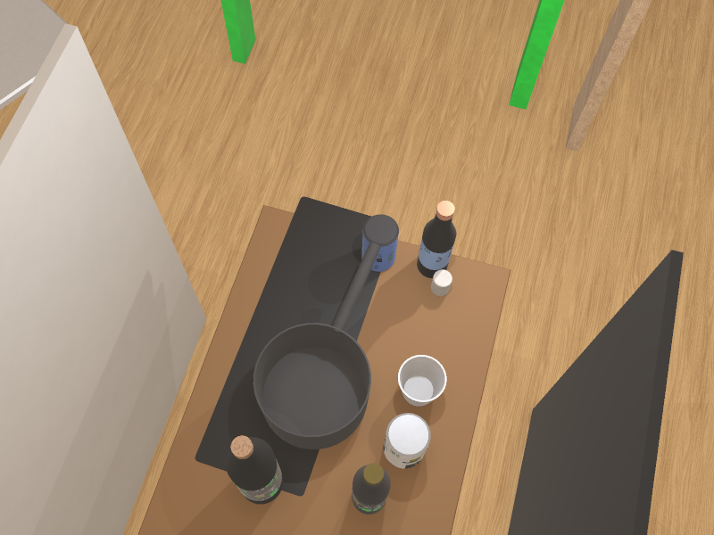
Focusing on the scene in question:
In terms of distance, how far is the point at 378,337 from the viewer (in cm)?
150.7

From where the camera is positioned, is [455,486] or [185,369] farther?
[185,369]

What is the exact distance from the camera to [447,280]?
1.50m

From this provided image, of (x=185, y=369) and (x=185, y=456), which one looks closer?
(x=185, y=456)

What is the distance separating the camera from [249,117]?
276.5 cm

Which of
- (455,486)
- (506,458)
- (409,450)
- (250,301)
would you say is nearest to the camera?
(409,450)

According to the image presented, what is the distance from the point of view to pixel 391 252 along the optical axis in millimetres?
1495

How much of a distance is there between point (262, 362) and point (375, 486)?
32.1 centimetres

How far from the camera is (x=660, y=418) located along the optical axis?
123.8 centimetres

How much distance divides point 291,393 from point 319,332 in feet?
0.42

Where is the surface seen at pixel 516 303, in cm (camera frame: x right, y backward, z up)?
(49.7, -249.5, -11.3)

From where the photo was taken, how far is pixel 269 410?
144.1cm

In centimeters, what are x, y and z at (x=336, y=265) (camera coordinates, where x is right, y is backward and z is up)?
(-3.9, -156.6, 0.4)

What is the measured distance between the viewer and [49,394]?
151.5cm

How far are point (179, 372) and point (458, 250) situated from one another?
94.7 centimetres

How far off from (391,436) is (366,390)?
0.467 feet

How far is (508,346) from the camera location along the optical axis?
7.995 feet
